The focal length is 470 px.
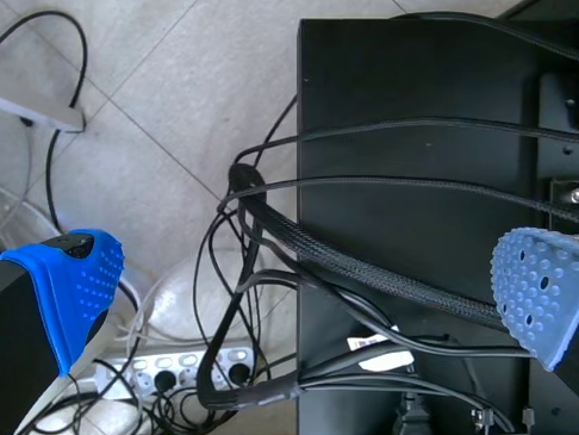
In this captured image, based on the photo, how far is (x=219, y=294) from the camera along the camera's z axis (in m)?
0.824

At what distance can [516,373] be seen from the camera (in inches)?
13.41

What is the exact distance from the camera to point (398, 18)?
32.5 cm

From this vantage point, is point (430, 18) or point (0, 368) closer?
point (0, 368)

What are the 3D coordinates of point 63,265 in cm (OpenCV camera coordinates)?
(-4.3, 0.9, 8.6)

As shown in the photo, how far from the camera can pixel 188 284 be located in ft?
2.701

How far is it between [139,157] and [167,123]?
0.251ft

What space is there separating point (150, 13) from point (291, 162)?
13.65 inches

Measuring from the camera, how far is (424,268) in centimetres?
33.6

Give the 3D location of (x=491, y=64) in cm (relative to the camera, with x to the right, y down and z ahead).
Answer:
(13.7, -10.4, 32.6)

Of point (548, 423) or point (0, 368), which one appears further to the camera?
point (548, 423)

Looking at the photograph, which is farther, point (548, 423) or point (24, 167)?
point (24, 167)

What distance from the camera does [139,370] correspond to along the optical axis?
793 mm

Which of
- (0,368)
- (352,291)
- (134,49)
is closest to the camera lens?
(0,368)

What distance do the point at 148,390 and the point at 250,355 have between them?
0.192 m

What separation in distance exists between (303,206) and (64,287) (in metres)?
0.246

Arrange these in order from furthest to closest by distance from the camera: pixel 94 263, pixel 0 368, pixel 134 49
pixel 134 49 > pixel 94 263 > pixel 0 368

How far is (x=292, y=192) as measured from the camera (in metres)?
0.779

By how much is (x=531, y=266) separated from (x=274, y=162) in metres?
0.734

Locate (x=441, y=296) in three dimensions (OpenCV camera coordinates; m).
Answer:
(0.094, 0.049, 0.295)

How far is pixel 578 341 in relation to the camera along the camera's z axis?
85mm

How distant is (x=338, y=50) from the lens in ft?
1.052
